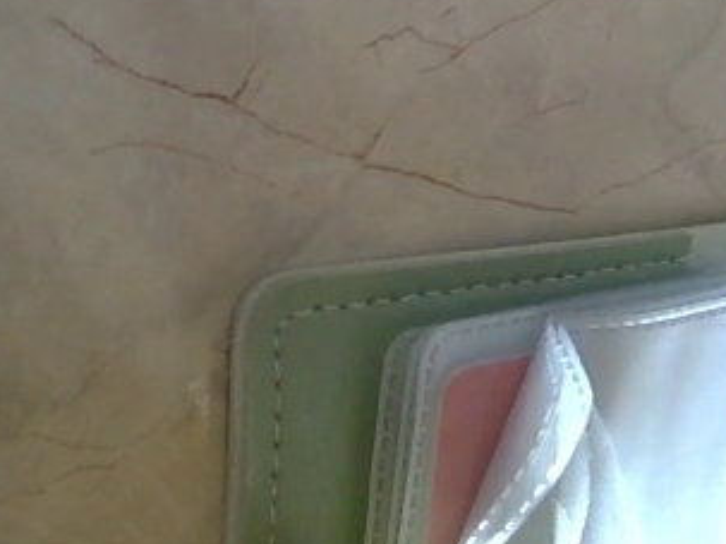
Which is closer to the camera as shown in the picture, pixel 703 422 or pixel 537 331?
pixel 537 331

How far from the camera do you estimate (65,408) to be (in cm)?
7.5

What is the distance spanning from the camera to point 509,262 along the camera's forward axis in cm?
10.2

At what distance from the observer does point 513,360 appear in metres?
0.100

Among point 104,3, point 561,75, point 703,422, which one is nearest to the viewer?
point 104,3

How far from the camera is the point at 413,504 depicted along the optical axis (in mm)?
96

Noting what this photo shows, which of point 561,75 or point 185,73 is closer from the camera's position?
point 185,73

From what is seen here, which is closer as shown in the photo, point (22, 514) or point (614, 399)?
point (22, 514)

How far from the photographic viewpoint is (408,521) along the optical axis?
0.096 meters

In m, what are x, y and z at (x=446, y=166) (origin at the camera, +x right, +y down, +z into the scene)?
(0.008, -0.010, 0.094)

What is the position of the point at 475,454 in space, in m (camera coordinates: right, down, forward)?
(0.012, 0.019, 0.100)

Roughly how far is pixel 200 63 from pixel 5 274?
0.023m

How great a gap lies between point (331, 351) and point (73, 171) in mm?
31

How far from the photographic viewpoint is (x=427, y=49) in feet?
0.290

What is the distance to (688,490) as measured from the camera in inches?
4.86

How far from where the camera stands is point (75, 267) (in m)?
0.073

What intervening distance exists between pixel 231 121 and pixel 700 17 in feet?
0.204

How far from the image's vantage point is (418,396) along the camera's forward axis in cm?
9.3

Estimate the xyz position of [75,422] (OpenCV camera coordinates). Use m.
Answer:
(-0.024, 0.012, 0.076)

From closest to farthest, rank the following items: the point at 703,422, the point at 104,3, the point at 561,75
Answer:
the point at 104,3, the point at 561,75, the point at 703,422

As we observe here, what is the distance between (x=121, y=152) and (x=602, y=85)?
0.183 feet

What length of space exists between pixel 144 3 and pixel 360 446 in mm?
47

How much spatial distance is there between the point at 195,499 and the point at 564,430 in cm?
4.2
